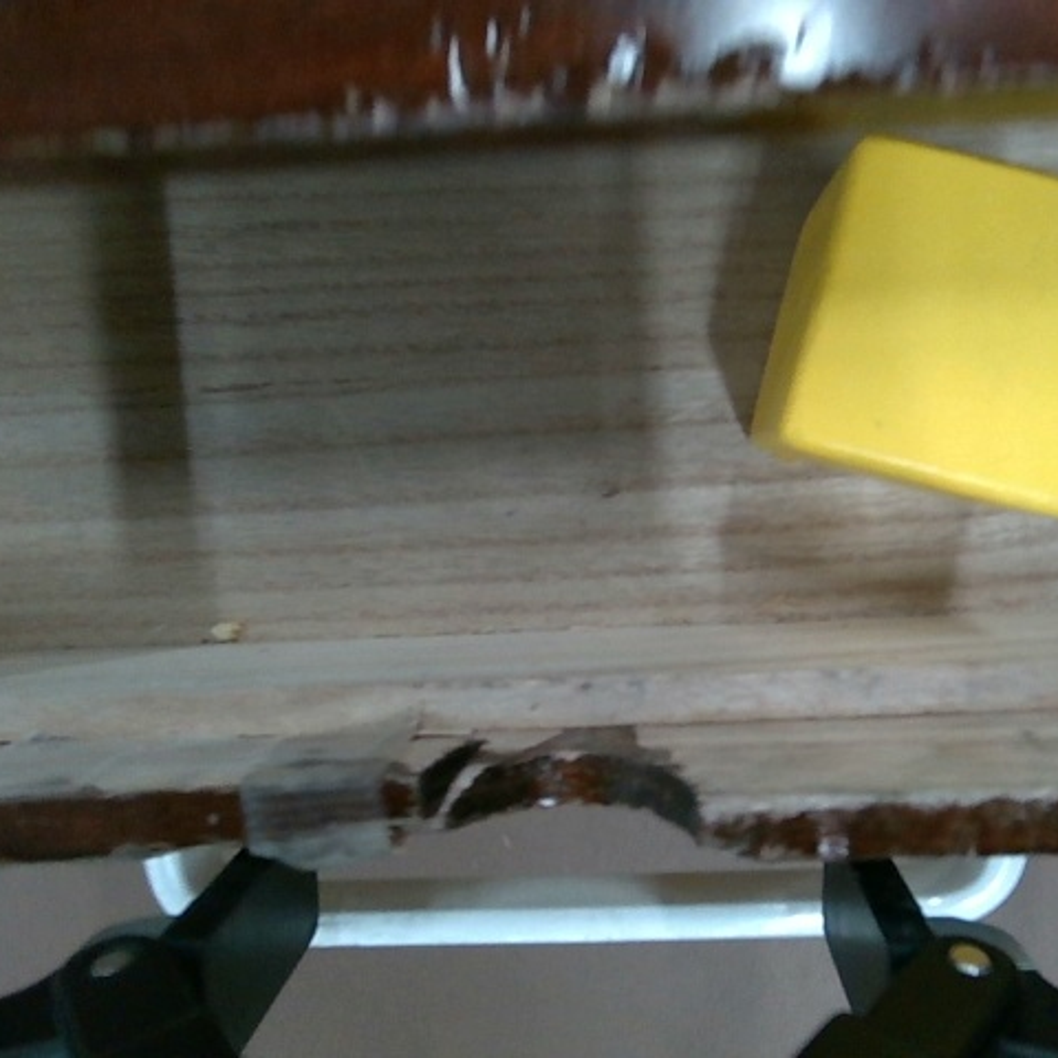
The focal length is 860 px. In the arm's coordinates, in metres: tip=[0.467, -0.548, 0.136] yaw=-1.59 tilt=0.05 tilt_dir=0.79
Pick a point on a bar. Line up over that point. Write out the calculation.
Bar: pixel (578, 909)
Going straight down, the gripper lands at: (584, 810)
Error right in the picture ≈ -0.001 m
Error up in the picture ≈ -0.018 m
Picture right, in the arm's axes = (cos(yaw), sin(yaw)) = (cos(-1.59), sin(-1.59)) = (-0.019, -1.000)
Picture up, in the arm's axes = (-sin(yaw), cos(yaw)) = (1.000, -0.019)
Move = error right × picture right + error up × picture up = -0.001 × (-0.019, -1.000) + (-0.018) × (1.000, -0.019) = (-0.018, 0.001) m
Goal = tip + move = (0.467, -0.548) + (-0.018, 0.001) = (0.449, -0.547) m
Distance to move = √((-0.018)² + 0.001²) = 0.018 m
Already lined up (within 0.02 m)? 0.018 < 0.02, so yes
